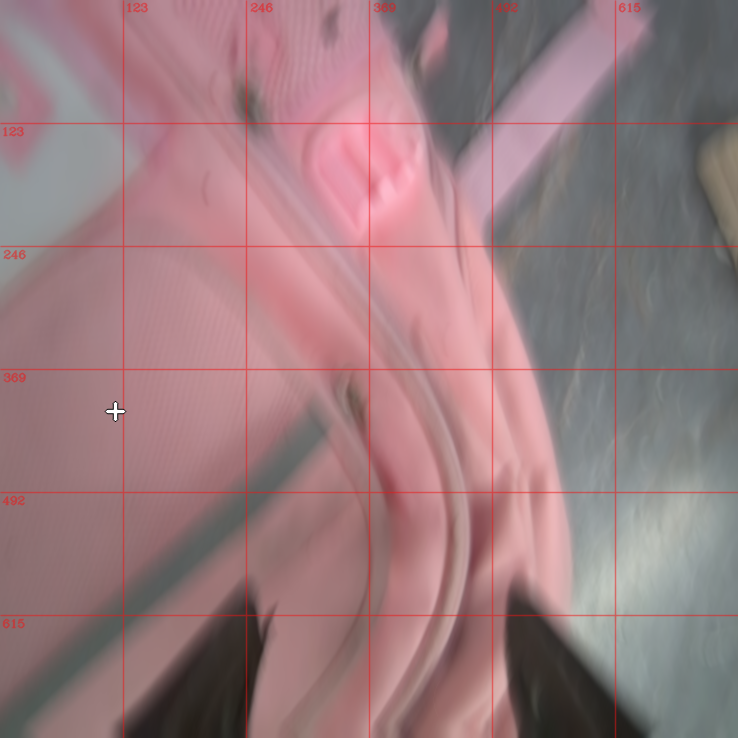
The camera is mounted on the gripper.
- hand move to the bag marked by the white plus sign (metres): left by 0.08, then up by 0.02, then forward by 0.04
